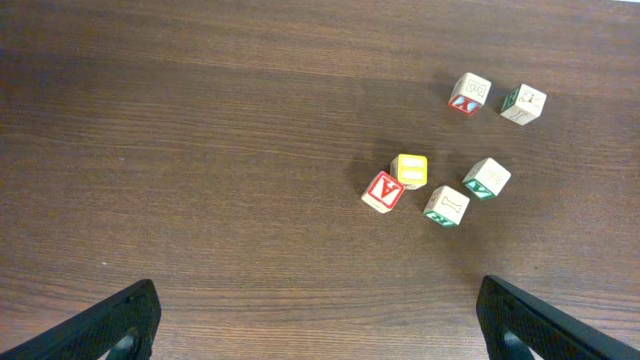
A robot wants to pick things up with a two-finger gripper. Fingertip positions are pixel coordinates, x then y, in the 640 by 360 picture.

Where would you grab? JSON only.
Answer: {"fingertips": [[490, 92], [543, 120]]}

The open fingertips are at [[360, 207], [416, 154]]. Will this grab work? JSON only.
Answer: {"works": true}

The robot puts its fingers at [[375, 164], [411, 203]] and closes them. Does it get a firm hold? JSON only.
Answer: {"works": true}

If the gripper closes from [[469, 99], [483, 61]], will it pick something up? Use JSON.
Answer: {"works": false, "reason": "finger_hits_object"}

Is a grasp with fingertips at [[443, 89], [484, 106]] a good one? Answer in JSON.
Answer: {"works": true}

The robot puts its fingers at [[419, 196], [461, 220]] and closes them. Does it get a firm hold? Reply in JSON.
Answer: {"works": true}

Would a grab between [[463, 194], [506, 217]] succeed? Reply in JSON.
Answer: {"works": false, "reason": "finger_hits_object"}

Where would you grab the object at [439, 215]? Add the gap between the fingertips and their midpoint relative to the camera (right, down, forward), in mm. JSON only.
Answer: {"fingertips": [[422, 228], [450, 183]], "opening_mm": 61, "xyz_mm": [126, 26, 353]}

